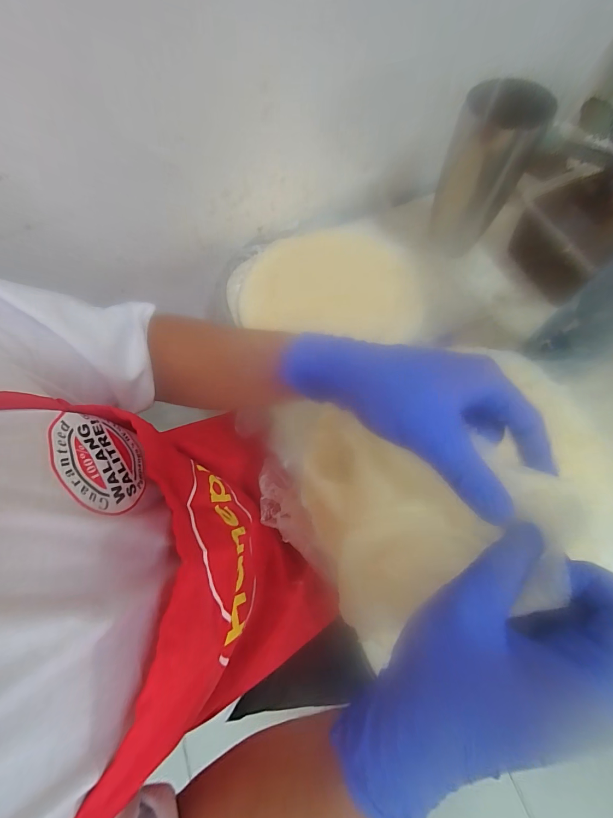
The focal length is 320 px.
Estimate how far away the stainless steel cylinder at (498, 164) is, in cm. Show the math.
Edges: (529, 80), (434, 242)
Physical size ≈ 23.1 cm
Size in the image = √((529 - 434)² + (242 - 80)²) = 188 px
Depth = focal length · physical size / size in the image = 320 · 23.1 / 188 = 39.3 cm
